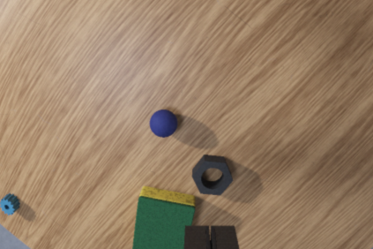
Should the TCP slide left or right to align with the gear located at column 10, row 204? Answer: Looks like left.
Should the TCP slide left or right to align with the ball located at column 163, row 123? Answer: Looks like left.
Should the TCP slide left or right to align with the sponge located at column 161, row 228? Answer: Looks like left.
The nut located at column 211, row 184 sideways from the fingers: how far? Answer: 10 mm to the right to line up with the nut located at column 211, row 184.
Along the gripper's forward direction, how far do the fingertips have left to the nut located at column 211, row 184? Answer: About 147 mm.
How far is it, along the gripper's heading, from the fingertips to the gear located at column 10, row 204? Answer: Estimated 142 mm.
